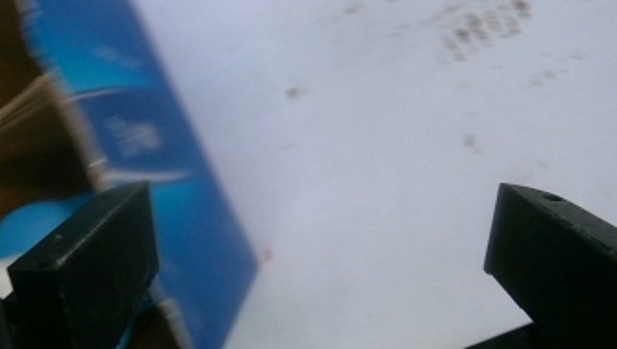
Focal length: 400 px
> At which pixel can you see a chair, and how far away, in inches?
Not in this picture.
> Find the blue box and give the pixel.
(x=159, y=159)
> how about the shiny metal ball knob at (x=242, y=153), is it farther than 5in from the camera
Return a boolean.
Not in view.
